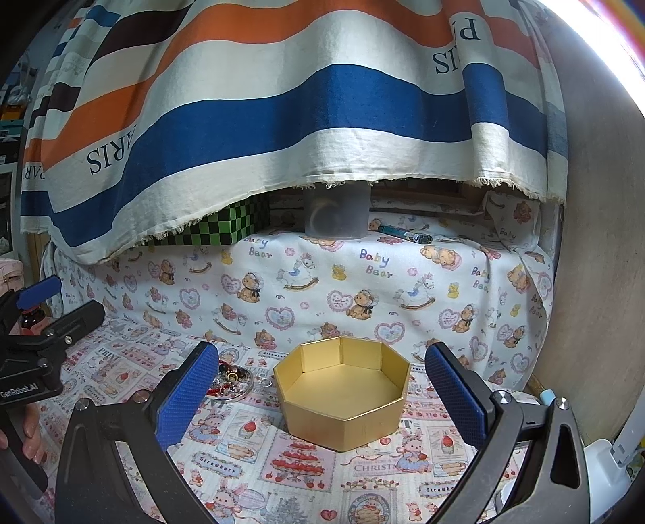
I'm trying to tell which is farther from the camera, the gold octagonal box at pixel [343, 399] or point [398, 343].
Point [398, 343]
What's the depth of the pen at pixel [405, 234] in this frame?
0.276 m
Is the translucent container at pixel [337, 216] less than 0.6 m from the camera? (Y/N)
Y
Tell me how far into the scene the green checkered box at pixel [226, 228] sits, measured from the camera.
0.245 m
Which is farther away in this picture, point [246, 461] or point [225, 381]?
Point [225, 381]
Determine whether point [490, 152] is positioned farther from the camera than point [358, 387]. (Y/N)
N
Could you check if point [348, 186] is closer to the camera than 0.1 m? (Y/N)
N
